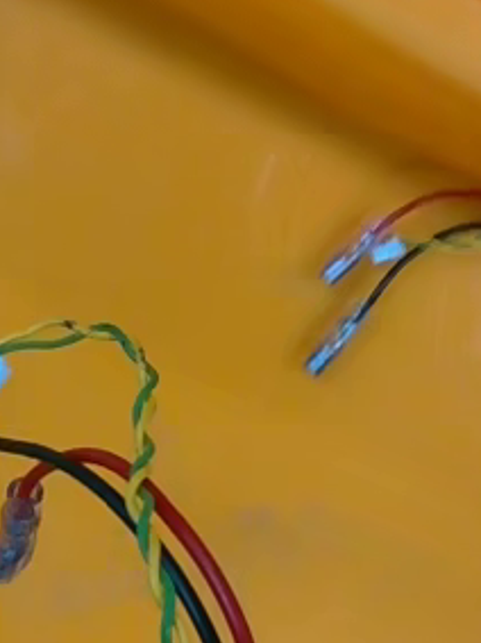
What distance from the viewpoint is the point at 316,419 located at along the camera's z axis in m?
0.241

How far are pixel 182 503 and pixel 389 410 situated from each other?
62 millimetres

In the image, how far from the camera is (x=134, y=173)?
22.9 centimetres

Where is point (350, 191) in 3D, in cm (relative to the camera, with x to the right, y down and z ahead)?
(2.8, -3.2, 23.2)

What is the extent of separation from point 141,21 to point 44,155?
0.040 m

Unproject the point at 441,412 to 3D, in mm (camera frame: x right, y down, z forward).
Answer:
(55, 25, 241)

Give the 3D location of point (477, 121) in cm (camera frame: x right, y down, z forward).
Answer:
(4.9, -4.1, 18.9)

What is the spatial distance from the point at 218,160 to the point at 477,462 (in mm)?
107

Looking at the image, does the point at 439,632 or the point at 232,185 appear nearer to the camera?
the point at 232,185

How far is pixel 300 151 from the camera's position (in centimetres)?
23.0

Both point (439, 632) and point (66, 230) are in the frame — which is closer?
point (66, 230)

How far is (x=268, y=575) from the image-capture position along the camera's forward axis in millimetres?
247

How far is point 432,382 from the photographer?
0.240 metres

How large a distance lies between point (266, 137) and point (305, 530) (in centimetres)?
10.5

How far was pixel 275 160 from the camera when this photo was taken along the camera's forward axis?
23.0 cm

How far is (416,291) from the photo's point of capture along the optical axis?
236mm

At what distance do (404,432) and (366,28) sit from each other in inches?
4.51

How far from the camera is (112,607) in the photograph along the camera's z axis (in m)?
0.247

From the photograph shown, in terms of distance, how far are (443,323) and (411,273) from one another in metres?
0.016

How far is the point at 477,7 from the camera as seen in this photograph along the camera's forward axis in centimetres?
16.4
